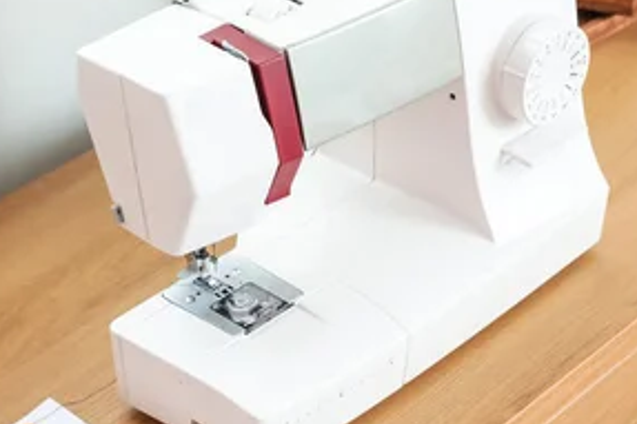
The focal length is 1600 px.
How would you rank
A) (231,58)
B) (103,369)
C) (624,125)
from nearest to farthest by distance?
(231,58) < (103,369) < (624,125)

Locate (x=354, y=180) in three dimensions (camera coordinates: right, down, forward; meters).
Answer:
(0.03, -0.03, 1.34)

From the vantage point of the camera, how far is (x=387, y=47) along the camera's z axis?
112 cm

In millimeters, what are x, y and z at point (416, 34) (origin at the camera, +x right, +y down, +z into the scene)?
(69, -125, 1143)

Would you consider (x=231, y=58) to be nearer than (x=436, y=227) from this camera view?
Yes

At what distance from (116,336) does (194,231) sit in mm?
151

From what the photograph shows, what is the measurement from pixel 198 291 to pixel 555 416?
0.30 meters

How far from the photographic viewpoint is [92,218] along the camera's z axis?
1441mm

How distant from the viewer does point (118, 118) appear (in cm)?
104

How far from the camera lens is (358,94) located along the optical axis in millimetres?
1117

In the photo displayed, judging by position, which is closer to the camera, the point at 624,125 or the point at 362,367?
the point at 362,367

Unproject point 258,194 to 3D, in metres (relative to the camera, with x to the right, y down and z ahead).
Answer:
(-0.04, -0.01, 1.09)

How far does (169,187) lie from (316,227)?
259mm

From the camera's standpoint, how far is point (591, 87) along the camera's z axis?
1.59 m

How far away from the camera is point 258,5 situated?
1.09m

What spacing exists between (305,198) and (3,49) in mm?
360

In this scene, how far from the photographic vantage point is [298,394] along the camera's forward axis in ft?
3.68

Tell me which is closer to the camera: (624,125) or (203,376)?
(203,376)

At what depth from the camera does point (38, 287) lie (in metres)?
1.36

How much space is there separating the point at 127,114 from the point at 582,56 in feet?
1.34

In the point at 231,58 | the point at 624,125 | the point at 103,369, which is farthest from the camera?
the point at 624,125

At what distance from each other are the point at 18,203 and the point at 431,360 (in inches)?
17.8

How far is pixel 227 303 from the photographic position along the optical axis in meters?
1.19
